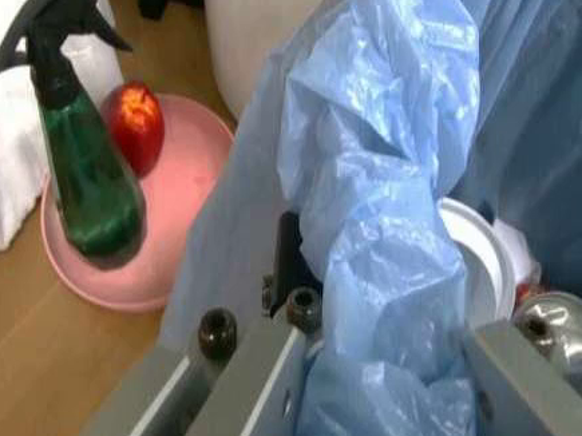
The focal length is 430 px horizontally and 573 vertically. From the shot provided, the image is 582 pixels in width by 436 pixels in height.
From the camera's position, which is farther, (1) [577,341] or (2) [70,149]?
(2) [70,149]

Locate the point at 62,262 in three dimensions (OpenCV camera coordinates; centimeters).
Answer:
(-22.3, 3.3, 43.7)

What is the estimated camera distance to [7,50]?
0.302m

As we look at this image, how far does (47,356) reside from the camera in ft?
1.387

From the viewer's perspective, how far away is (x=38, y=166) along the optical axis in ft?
1.501

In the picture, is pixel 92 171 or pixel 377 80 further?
pixel 92 171

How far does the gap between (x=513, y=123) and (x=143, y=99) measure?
359 millimetres

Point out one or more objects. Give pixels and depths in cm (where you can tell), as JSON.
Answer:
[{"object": "shiny can", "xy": [562, 328]}, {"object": "white disc", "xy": [475, 264]}, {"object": "pink dish", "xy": [174, 217], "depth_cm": 48.2}, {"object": "green spray bottle", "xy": [88, 163], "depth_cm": 37.8}]

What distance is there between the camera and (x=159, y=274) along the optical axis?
449 mm

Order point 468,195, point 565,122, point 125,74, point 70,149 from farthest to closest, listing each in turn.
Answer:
point 125,74 > point 70,149 > point 468,195 > point 565,122

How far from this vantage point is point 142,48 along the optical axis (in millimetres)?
593

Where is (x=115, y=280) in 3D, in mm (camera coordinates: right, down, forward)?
(-174, 46, 443)

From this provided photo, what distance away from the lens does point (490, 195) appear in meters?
0.255

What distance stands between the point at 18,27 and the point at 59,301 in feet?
0.724

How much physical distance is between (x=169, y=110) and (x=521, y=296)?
0.411m

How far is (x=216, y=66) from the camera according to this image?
1.749 feet

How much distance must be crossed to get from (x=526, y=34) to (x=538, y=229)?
3.86 inches

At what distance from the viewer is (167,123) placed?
52.0 cm
